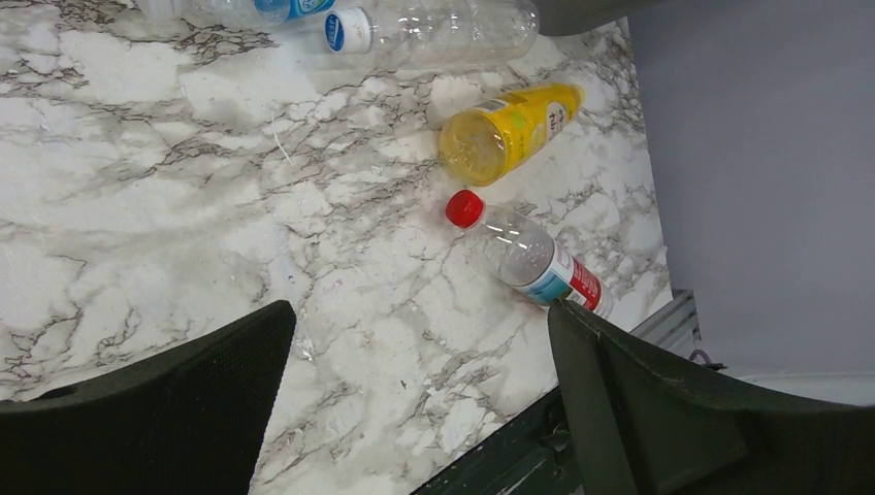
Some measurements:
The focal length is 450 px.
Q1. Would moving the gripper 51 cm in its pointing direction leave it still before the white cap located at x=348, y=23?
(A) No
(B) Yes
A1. (A) No

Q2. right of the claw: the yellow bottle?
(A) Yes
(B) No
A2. (A) Yes

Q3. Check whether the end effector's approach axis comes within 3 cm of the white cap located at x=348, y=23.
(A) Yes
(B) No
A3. (B) No

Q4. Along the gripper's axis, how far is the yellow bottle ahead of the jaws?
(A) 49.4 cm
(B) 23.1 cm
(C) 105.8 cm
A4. (B) 23.1 cm

